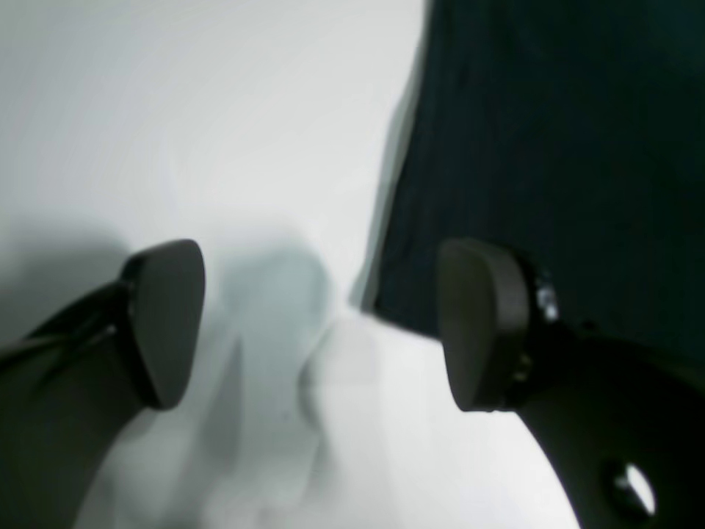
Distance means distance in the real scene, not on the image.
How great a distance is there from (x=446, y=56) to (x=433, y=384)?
168 mm

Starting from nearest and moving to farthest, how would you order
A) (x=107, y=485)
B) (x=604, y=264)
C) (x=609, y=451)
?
(x=609, y=451)
(x=107, y=485)
(x=604, y=264)

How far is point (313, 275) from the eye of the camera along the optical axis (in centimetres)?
16.6

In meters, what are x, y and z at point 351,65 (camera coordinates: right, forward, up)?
(-0.001, 0.208, 0.103)

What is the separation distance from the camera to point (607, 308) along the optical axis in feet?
0.583

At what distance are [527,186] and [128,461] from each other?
0.663 ft

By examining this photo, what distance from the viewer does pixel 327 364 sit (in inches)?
6.09

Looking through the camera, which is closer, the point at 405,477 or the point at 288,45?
the point at 405,477

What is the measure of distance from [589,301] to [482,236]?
0.173 feet

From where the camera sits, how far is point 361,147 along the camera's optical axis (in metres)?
0.191

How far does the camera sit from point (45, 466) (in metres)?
0.059

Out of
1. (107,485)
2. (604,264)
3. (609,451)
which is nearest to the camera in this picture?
(609,451)

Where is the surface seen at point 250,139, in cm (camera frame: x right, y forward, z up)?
(-4.8, 18.5, 5.8)

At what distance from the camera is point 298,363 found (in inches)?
6.05

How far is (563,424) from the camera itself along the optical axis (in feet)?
0.238

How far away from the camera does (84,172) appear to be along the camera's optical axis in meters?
0.170

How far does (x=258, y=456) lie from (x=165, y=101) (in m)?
0.164

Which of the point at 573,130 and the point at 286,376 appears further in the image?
the point at 573,130

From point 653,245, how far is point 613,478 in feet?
0.537

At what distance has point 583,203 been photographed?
0.638 feet

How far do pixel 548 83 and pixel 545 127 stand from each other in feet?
0.095

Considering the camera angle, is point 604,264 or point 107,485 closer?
point 107,485

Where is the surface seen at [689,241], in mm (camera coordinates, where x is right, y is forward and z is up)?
(156, 194, 11)
